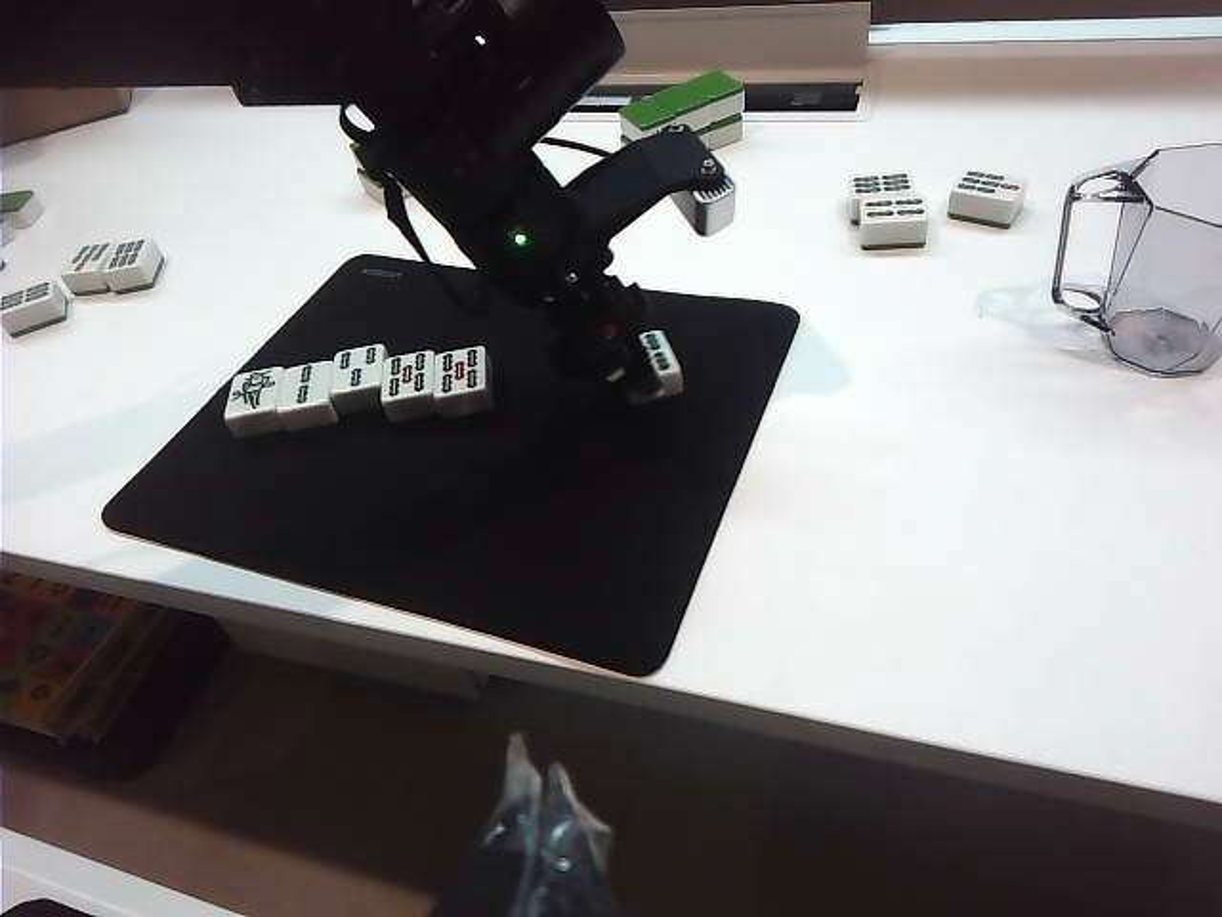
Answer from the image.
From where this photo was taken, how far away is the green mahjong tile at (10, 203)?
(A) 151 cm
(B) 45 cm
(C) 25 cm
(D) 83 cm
D
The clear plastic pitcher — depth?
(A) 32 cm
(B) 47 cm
B
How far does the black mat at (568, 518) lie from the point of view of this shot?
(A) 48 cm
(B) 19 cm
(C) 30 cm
A
